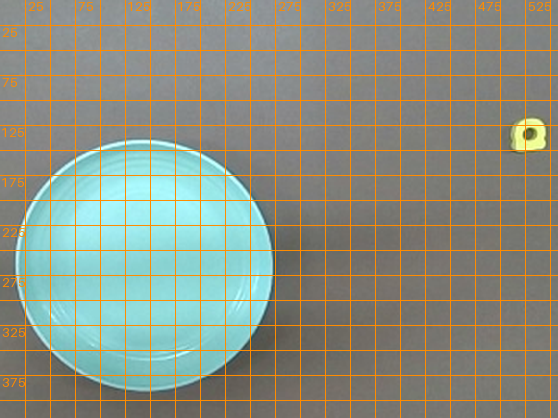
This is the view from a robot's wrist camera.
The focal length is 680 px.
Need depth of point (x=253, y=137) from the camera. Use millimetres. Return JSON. {"result_mm": 533}
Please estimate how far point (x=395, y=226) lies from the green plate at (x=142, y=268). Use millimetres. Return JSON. {"result_mm": 205}
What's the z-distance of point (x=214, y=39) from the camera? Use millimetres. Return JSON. {"result_mm": 519}
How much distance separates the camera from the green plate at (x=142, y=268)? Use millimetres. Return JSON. {"result_mm": 529}
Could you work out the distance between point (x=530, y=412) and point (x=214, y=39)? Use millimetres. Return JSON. {"result_mm": 405}
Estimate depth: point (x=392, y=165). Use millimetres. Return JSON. {"result_mm": 550}
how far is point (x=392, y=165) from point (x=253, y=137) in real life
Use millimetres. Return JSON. {"result_mm": 113}
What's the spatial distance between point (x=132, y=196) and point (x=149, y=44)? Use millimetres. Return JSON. {"result_mm": 117}
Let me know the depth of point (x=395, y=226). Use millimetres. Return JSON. {"result_mm": 558}
